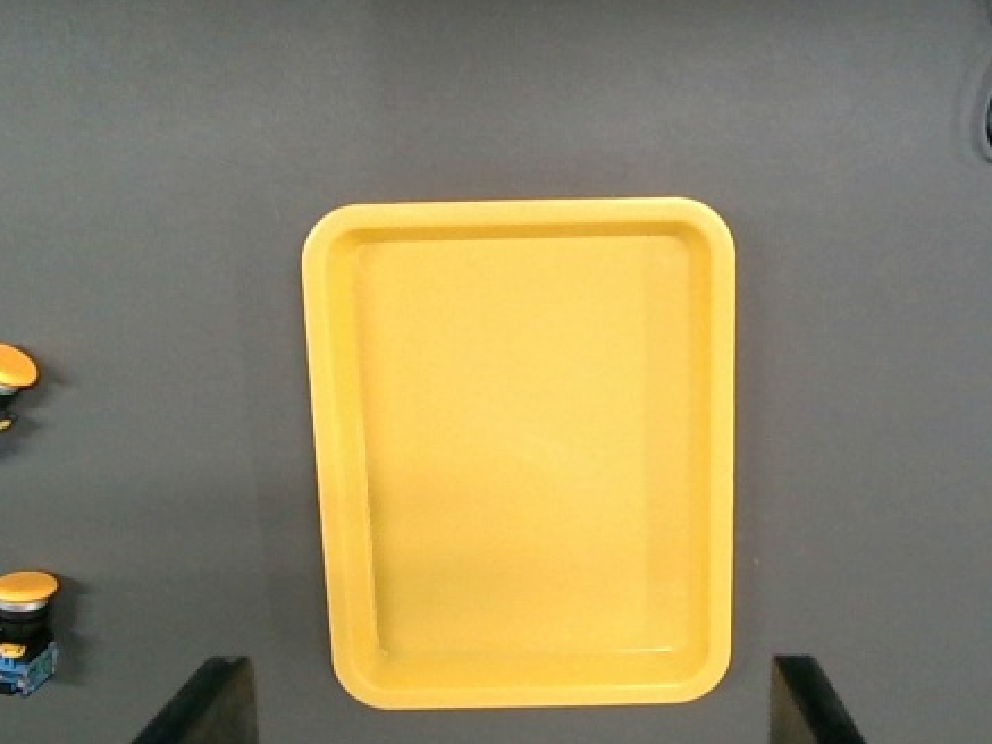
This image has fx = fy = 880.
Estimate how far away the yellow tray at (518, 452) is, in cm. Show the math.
Actual span: about 33.4 cm
Opposite edges: (518, 200), (528, 706)
Span in the image = sqrt((528 - 518)^2 + (706 - 200)^2) = 506 px
Depth = focal length * actual span / span in the image = 880 * 33.4 / 506 = 58.1 cm
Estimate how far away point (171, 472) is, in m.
0.594
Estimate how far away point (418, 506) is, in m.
0.593
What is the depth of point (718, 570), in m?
0.574
